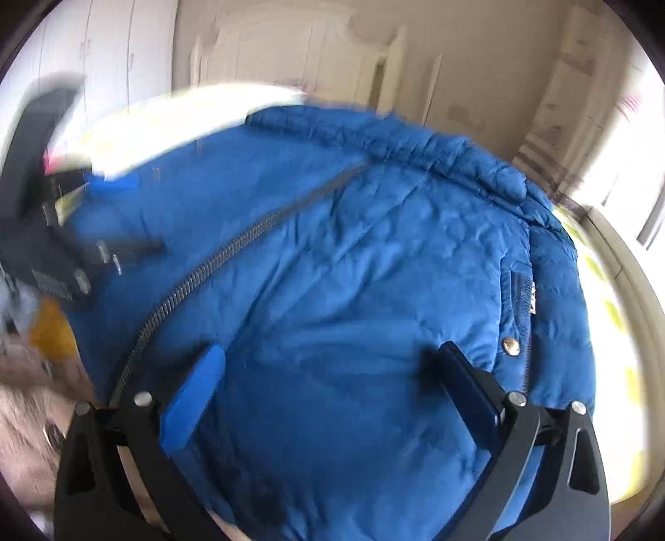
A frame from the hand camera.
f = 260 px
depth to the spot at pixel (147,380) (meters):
0.091
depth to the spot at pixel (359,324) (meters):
0.117
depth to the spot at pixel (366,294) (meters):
0.131
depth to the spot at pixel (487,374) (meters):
0.080
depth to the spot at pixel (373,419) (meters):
0.090
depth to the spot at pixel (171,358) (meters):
0.099
